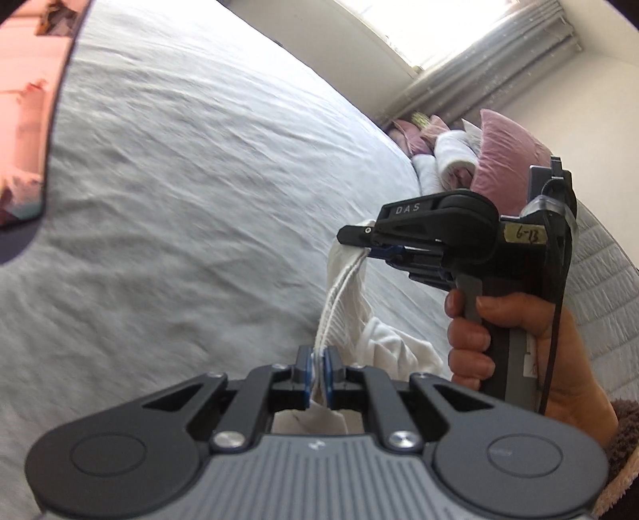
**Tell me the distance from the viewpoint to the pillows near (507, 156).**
81.3 cm.

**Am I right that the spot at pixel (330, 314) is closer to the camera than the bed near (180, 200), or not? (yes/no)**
Yes.

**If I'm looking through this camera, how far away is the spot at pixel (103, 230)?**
17.3 cm.

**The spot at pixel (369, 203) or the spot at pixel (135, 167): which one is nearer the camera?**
The spot at pixel (135, 167).

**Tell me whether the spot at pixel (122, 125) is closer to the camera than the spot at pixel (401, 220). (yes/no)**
No.

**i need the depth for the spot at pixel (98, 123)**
20.3 cm.

